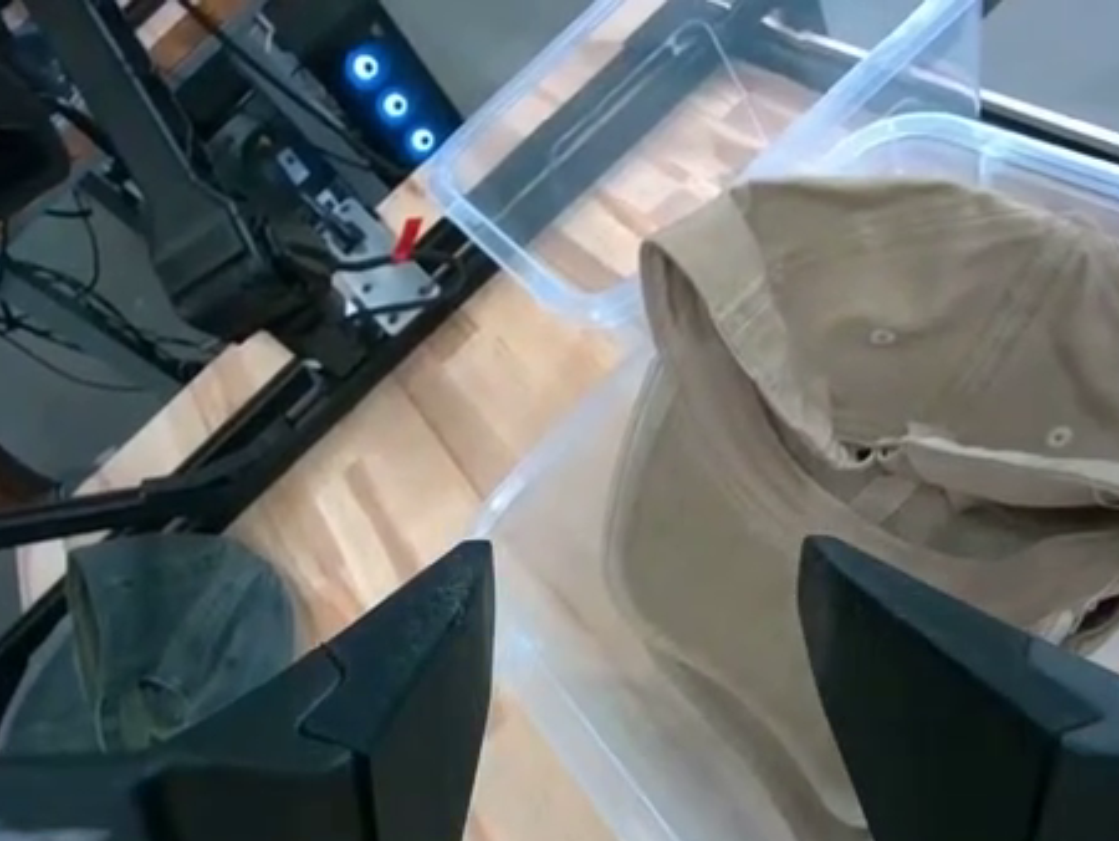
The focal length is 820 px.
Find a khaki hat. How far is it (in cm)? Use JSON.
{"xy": [956, 389], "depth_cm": 29.8}
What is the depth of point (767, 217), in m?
0.279
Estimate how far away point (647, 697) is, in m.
0.399
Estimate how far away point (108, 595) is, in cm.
52.1
